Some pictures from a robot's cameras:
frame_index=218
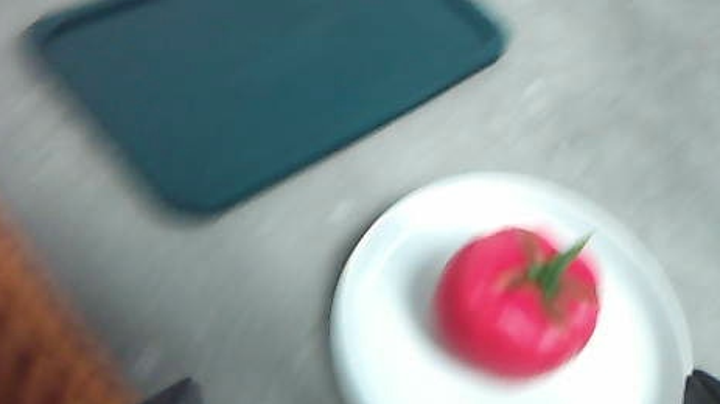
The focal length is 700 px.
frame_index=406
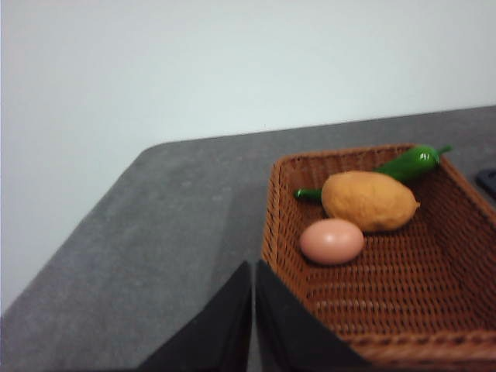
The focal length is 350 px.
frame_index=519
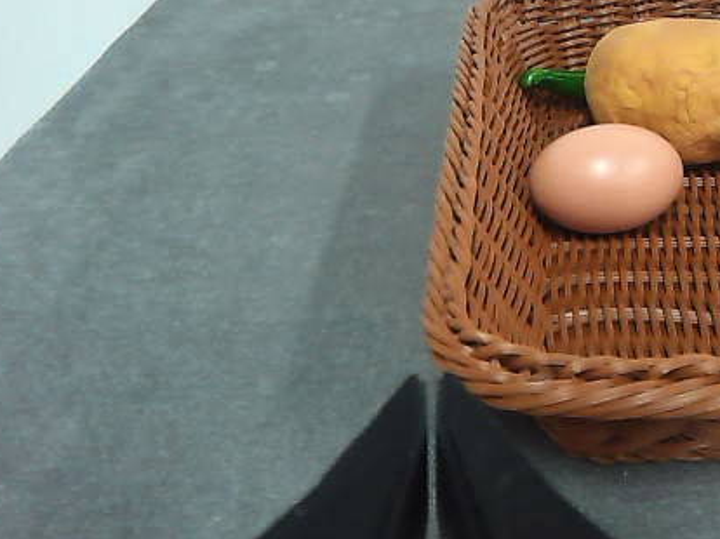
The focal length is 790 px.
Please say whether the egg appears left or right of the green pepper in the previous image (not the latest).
Left
